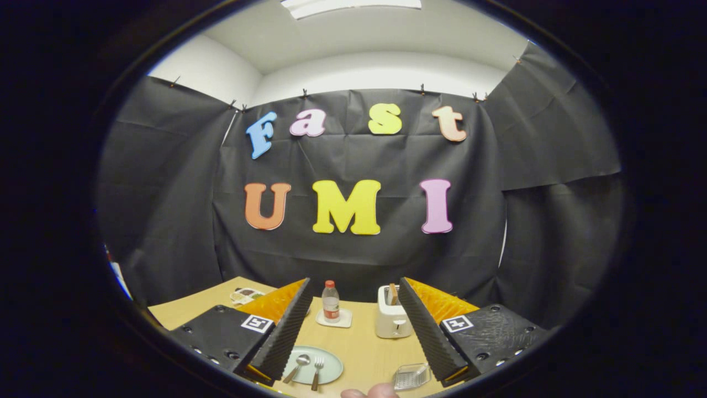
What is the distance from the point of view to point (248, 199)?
931mm

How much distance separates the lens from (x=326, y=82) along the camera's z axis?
105.4 cm

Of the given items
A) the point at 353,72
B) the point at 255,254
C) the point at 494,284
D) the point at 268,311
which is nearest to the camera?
the point at 268,311

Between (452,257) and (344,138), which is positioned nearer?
(452,257)

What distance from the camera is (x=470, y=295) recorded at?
0.707 meters

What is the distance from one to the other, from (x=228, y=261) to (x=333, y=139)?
1.109m

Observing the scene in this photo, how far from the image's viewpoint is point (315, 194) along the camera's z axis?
2.993 feet

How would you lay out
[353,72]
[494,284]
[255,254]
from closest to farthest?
1. [494,284]
2. [255,254]
3. [353,72]

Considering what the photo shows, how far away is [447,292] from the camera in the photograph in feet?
2.483

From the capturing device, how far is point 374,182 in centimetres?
88.9

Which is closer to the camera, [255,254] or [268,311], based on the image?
[268,311]

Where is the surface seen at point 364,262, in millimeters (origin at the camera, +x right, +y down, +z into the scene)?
(27, 340, 836)

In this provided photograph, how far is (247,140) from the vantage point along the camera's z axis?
101.3 cm

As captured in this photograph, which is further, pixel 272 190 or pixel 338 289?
pixel 272 190

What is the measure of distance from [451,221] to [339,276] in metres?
0.647

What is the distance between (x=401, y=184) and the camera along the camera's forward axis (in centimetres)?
87.1

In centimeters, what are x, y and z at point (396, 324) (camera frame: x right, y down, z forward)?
(11.1, 41.3, 39.5)

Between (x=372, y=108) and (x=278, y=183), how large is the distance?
75.4 cm

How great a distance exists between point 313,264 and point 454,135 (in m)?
1.128

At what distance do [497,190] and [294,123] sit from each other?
1.283 m

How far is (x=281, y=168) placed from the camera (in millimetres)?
952

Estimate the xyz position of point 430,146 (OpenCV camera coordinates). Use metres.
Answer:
(0.385, -0.345, 0.858)

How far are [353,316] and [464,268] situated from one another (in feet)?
2.004
